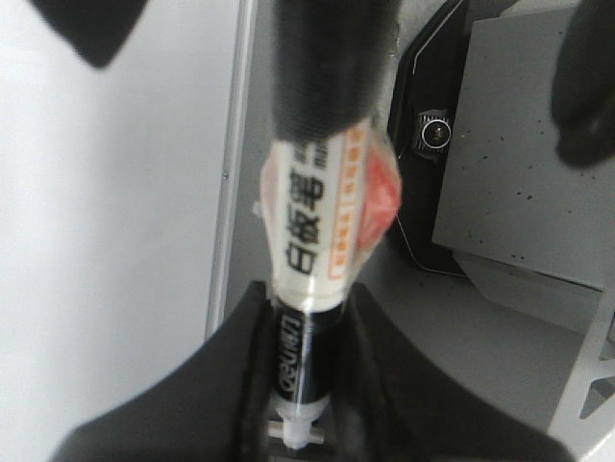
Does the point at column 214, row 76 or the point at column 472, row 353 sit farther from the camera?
point at column 472, row 353
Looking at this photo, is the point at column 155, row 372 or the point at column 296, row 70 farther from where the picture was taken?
point at column 155, row 372
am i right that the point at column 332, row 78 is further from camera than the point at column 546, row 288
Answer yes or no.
No
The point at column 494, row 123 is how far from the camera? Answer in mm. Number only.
706
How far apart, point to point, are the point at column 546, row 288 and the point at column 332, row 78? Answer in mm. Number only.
667
